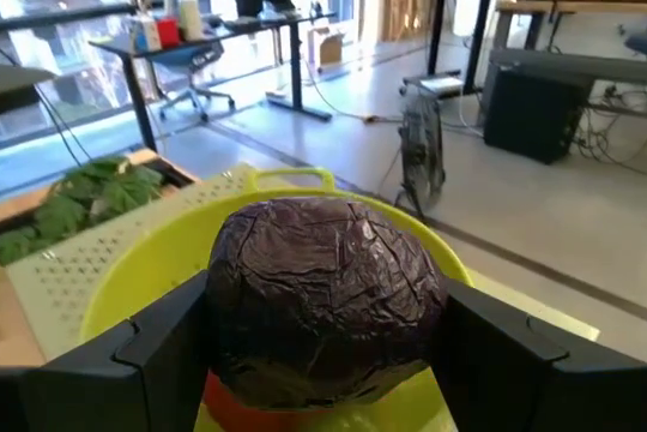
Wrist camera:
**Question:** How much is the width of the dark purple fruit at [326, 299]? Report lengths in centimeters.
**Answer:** 5.1

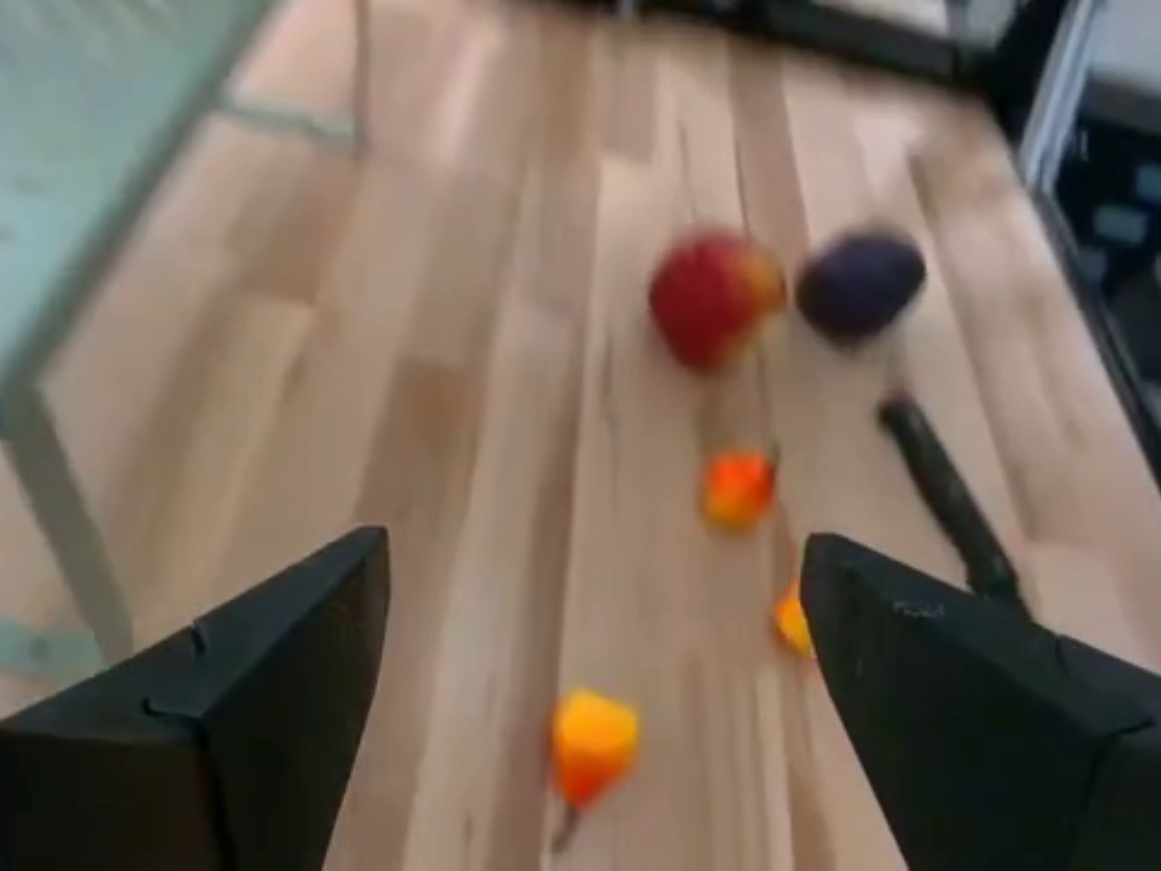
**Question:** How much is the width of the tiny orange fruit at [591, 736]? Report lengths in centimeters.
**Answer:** 2.8

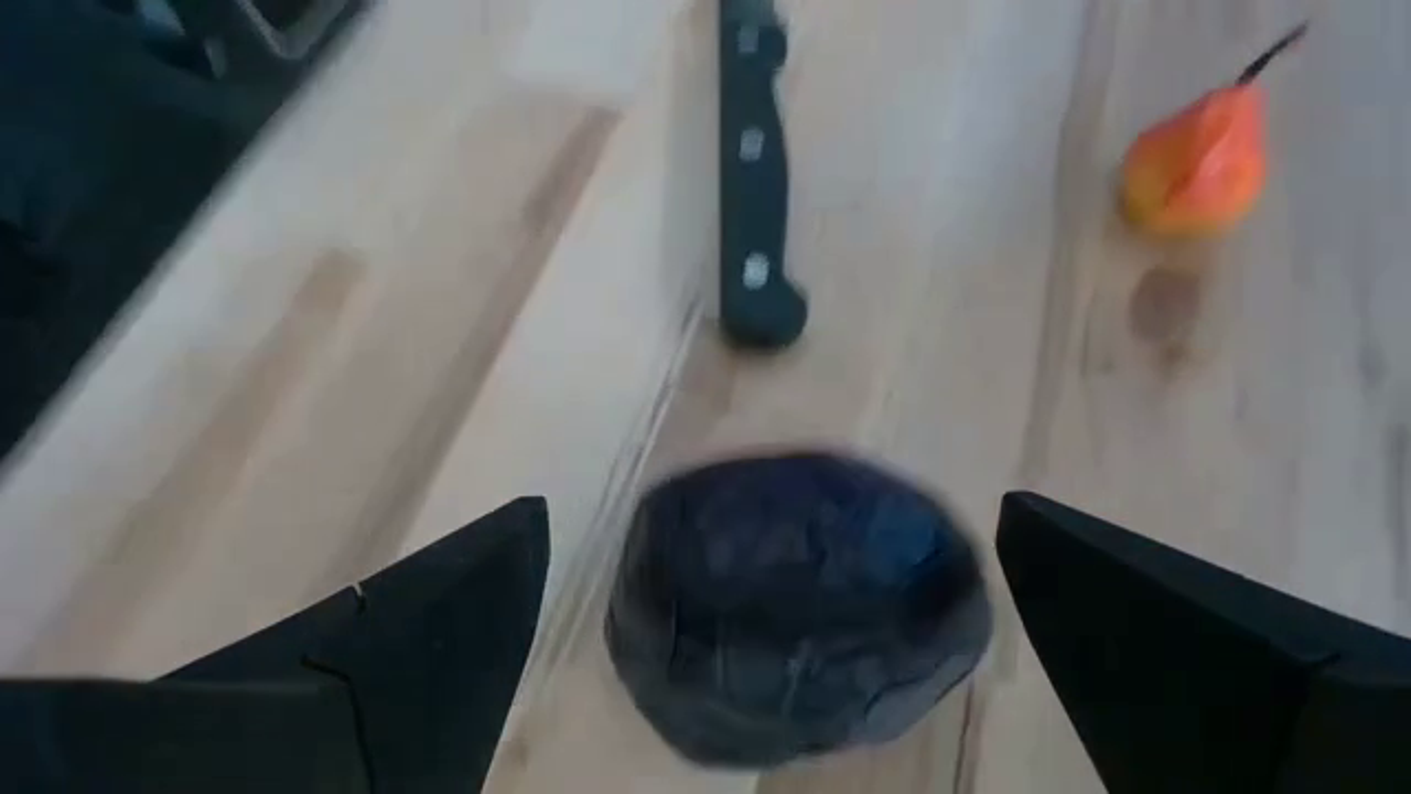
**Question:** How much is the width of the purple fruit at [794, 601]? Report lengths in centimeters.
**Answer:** 5.9

